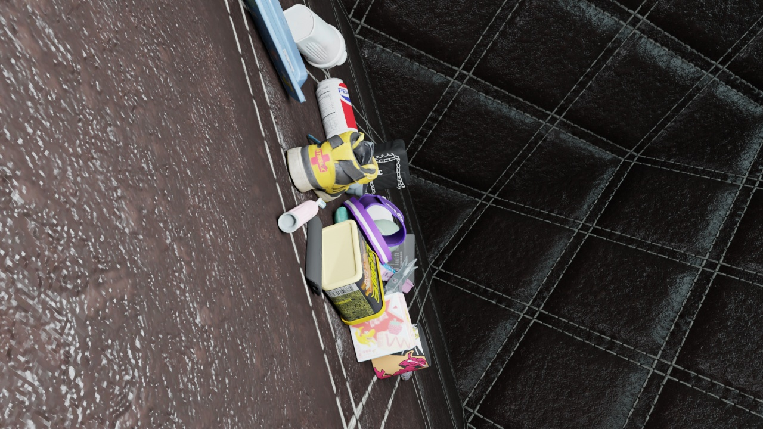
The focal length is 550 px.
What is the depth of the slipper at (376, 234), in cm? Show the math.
Edge pixels: (351, 197), (391, 260)
Real span parallel to the image plane ~ 14.4 cm
Span in the image = sqrt((391 - 351)**2 + (260 - 197)**2) = 75 px
Depth = focal length * real span / span in the image = 550 * 14.4 / 75 = 105.6 cm
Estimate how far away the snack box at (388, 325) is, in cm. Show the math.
Edge pixels: (350, 334), (410, 318)
Real span parallel to the image plane ~ 10.4 cm
Span in the image = sqrt((410 - 350)**2 + (334 - 318)**2) = 62 px
Depth = focal length * real span / span in the image = 550 * 10.4 / 62 = 92.3 cm
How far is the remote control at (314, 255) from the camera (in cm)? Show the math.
Edge pixels: (314, 216), (314, 292)
Real span parallel to the image plane ~ 11.0 cm
Span in the image = 292 - 216 = 76 px
Depth = focal length * real span / span in the image = 550 * 11.0 / 76 = 79.6 cm
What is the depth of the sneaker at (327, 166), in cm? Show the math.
Edge pixels: (290, 176), (374, 150)
Real span parallel to the image plane ~ 14.6 cm
Span in the image = sqrt((374 - 290)**2 + (176 - 150)**2) = 88 px
Depth = focal length * real span / span in the image = 550 * 14.6 / 88 = 91.2 cm
